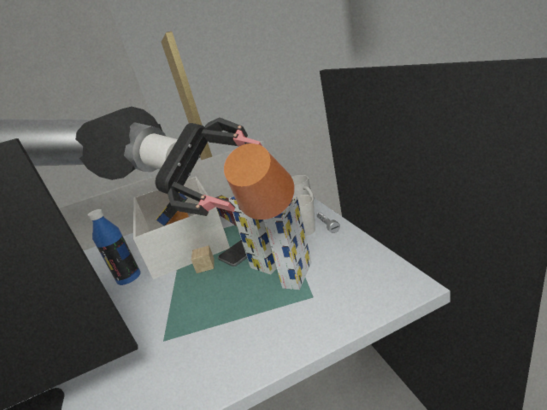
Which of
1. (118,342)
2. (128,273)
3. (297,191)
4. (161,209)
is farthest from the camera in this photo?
(161,209)

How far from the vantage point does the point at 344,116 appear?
107.8 cm

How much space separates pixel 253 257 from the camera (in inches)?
28.31

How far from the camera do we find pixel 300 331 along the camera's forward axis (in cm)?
55.4

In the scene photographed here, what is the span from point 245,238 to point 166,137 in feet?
0.924

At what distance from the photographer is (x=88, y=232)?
47.65 inches

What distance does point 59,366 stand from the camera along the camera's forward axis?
453 millimetres

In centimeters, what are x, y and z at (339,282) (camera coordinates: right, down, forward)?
(13.0, 15.1, 64.0)

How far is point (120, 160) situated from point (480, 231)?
74.2 cm

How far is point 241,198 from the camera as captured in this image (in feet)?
1.449

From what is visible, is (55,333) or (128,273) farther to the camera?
(128,273)

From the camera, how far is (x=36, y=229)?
1.262 feet

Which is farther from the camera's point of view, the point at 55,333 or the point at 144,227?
the point at 144,227

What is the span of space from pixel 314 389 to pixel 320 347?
3.622 feet

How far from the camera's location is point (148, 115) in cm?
58.7

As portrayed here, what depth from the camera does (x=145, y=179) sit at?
1.221 meters

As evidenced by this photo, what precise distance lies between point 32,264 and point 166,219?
18.88 inches

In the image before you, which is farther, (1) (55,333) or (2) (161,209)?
(2) (161,209)

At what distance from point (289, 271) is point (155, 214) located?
58.9 cm

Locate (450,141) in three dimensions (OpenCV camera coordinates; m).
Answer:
(0.386, -0.138, 0.711)

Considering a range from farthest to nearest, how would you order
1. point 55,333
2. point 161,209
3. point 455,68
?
point 161,209 > point 455,68 > point 55,333

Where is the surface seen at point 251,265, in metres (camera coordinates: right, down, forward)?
(-0.049, 0.136, 0.739)

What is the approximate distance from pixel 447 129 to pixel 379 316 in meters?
0.435
